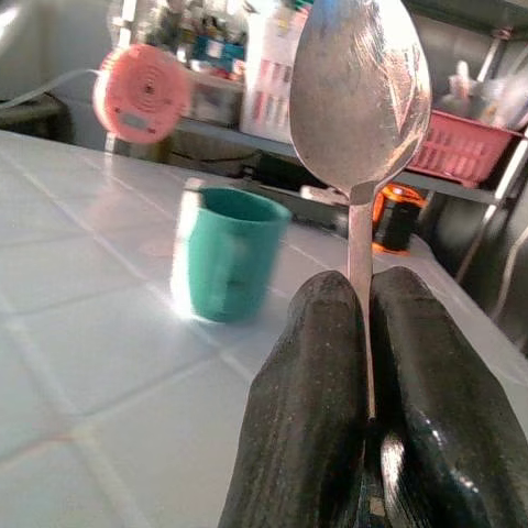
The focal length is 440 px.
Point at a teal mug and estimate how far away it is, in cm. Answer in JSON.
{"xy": [227, 267], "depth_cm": 32.3}
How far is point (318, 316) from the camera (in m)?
0.07
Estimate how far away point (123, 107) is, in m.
0.70
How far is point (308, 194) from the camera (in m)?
0.77
